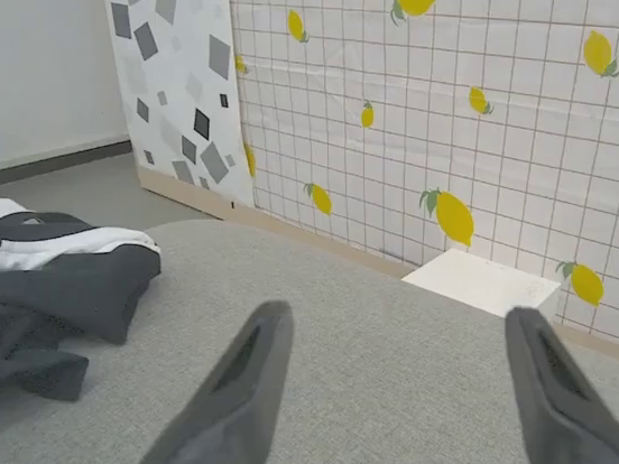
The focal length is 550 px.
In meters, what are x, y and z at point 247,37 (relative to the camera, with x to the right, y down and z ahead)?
(-0.129, -0.416, 1.236)

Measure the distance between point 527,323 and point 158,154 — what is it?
1.646m

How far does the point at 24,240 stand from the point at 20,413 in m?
0.131

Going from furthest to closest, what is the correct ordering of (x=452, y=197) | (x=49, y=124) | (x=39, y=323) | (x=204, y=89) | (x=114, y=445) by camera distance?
1. (x=49, y=124)
2. (x=204, y=89)
3. (x=452, y=197)
4. (x=39, y=323)
5. (x=114, y=445)

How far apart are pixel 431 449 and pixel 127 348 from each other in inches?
8.83

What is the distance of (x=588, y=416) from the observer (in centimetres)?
7.4

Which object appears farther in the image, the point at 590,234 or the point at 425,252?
the point at 425,252

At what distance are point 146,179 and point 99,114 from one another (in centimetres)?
48.0

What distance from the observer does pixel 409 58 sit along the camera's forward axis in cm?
96.0

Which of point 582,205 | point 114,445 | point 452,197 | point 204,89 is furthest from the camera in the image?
point 204,89

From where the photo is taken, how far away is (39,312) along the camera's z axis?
378mm

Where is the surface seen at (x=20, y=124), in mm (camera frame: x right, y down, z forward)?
(-932, -345, 1931)

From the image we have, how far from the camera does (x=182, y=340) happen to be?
40.2 cm

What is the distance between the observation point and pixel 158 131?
1.611 metres

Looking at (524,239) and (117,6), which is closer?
(524,239)

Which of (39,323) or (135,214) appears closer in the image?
(39,323)

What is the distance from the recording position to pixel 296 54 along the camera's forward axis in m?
1.150

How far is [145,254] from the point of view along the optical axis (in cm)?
44.6

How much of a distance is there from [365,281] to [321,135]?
73.3 cm

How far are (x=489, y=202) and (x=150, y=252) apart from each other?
654 mm

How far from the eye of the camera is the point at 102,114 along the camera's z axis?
2.090m

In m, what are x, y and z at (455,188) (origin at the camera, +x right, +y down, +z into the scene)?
(0.263, -0.078, 0.977)

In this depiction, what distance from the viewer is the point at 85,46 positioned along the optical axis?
198.4cm
